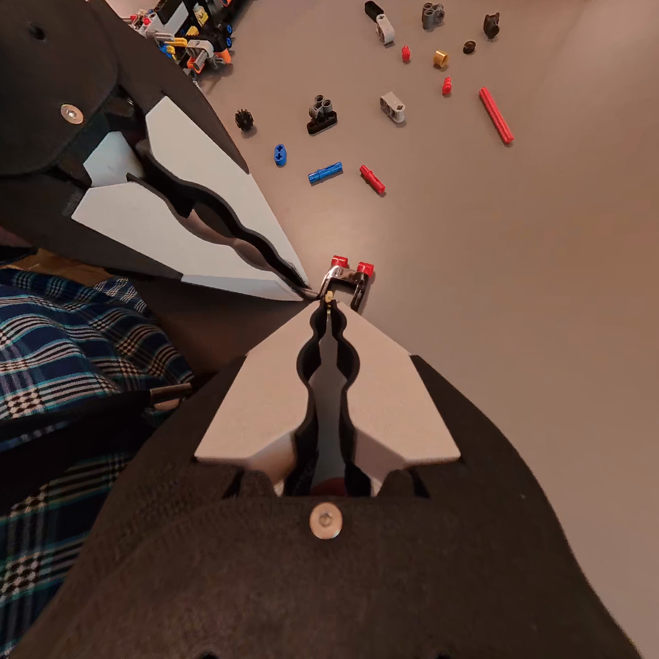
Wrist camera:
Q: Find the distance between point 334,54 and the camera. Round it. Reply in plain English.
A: In camera coordinates, point 334,54 has a depth of 22 centimetres.
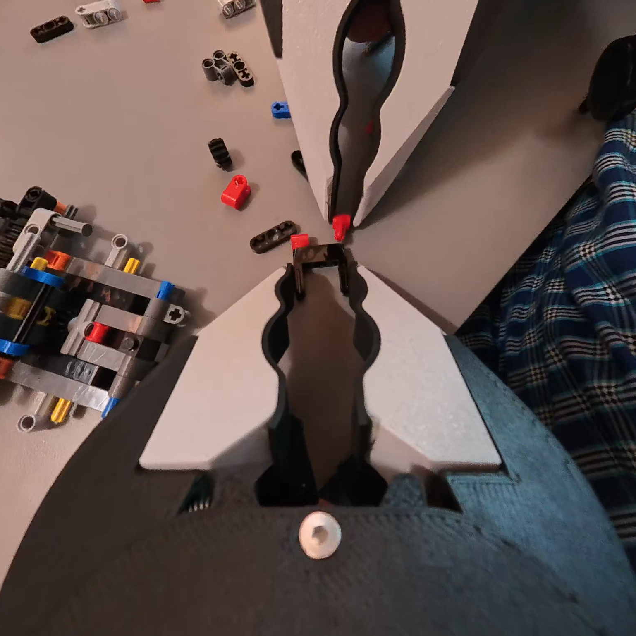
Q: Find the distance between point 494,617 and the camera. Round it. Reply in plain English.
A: In camera coordinates, point 494,617 has a depth of 4 centimetres.
